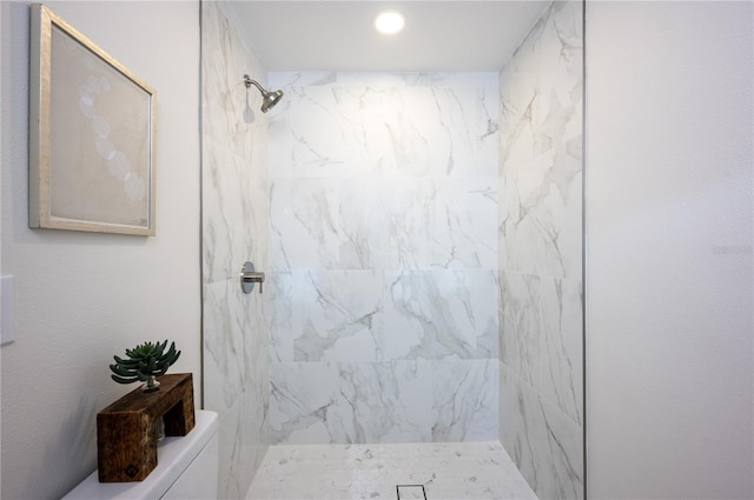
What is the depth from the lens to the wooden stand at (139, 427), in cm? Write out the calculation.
Edges: (139, 386), (139, 482)
Real size across the view: about 19.3 cm
Size in the image = 482 - 386 = 96 px
Focal length: about 350 px
Distance from the camera = focal length * real size / size in the image = 350 * 19.3 / 96 = 70.4 cm
